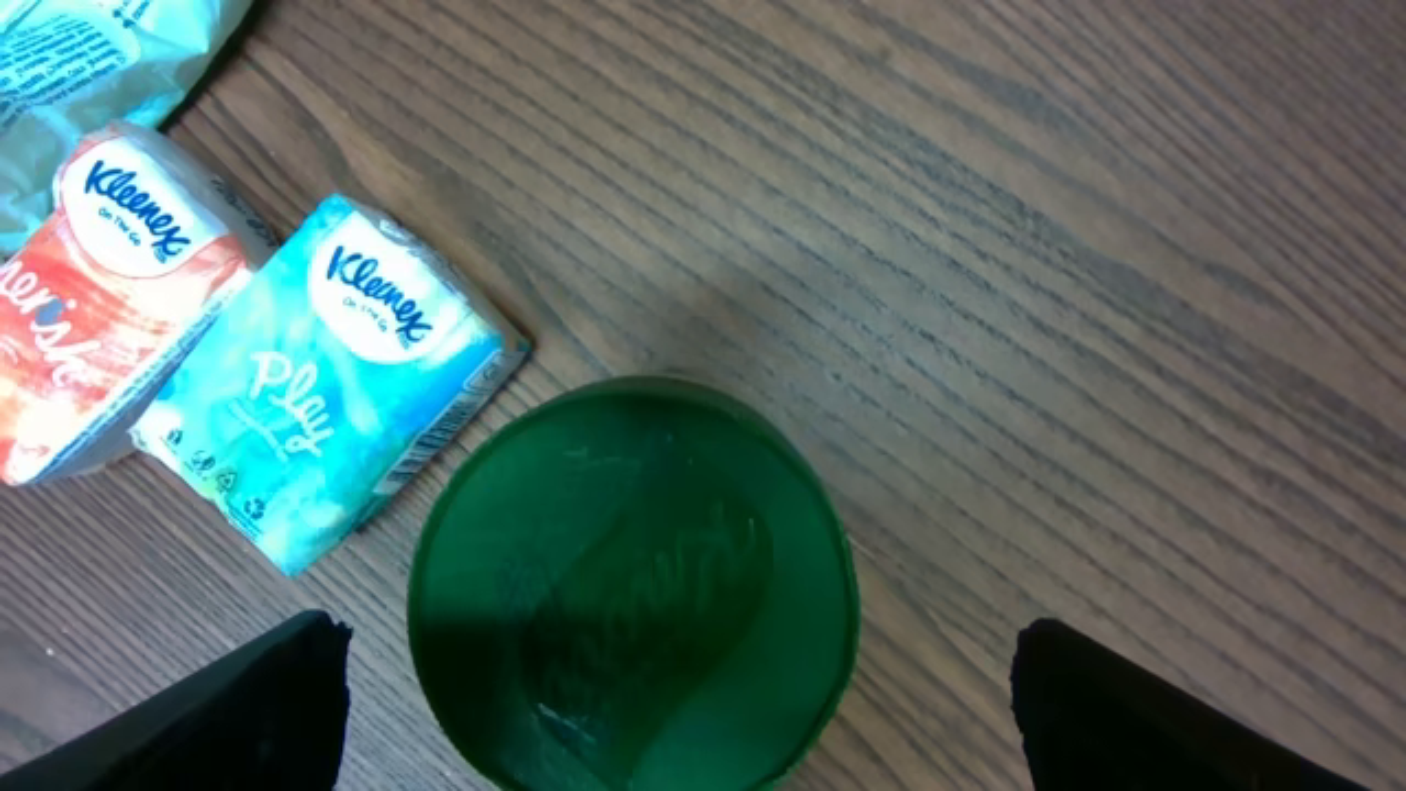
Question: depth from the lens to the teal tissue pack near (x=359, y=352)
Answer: 15.9 centimetres

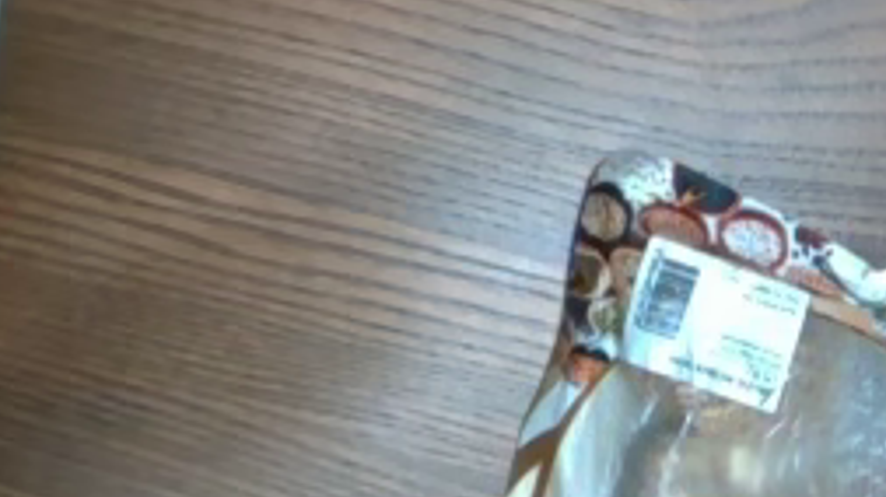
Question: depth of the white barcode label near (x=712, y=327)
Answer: 34.1 centimetres

